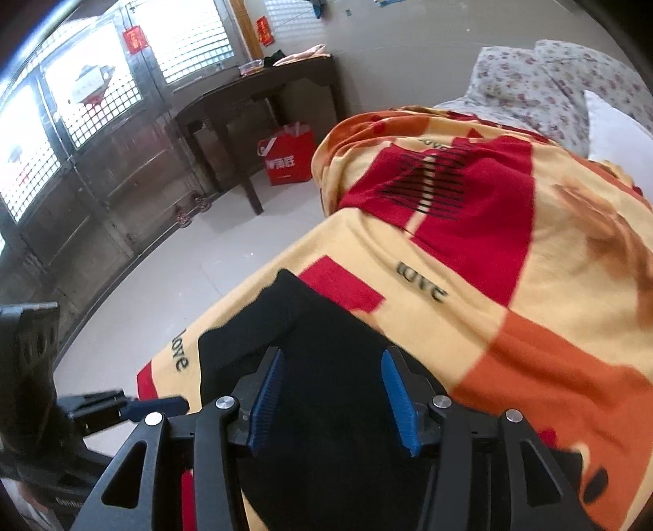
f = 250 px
Is a red bag visible? (yes/no)
Yes.
Out of pixel x=251, y=145 and pixel x=302, y=199, which is closer in? Answer in a sentence.
It looks like pixel x=302, y=199 is nearer.
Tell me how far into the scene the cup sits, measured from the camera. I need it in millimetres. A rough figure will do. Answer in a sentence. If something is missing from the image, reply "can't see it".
can't see it
